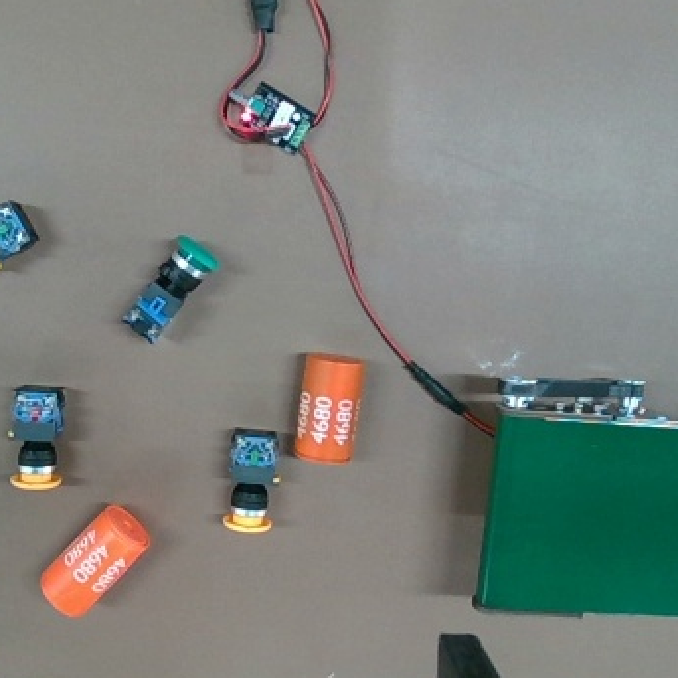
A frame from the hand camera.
Left or right: which direction should I push the orange cylinder @ <111, 542> to widen its gap from the photo's centre line?
1) right
2) left
2)
Would cropping away the left half of the photo leave the green cap @ <200, 257> in it?
1) yes
2) no
2)
